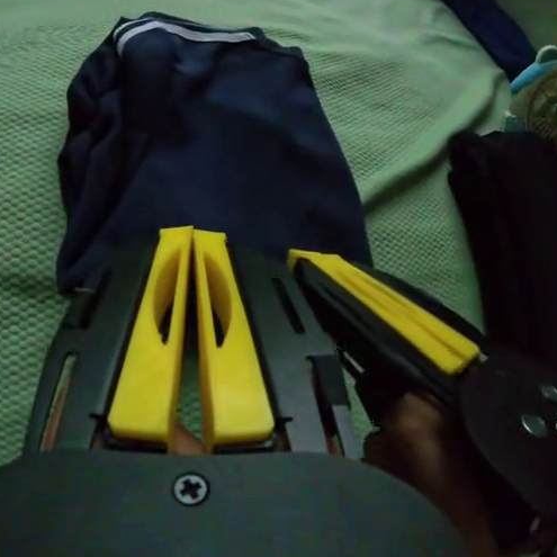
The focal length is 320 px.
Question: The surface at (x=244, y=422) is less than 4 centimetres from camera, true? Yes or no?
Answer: no

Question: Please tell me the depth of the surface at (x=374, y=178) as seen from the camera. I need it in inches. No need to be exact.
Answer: 11 inches

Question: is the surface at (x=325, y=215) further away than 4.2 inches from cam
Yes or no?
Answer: yes

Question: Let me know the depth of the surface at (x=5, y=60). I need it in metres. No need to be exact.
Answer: 0.16 metres

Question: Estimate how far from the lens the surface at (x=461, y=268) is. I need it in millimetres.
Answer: 317 millimetres

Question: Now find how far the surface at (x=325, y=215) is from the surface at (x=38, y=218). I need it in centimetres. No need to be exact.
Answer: 21 centimetres

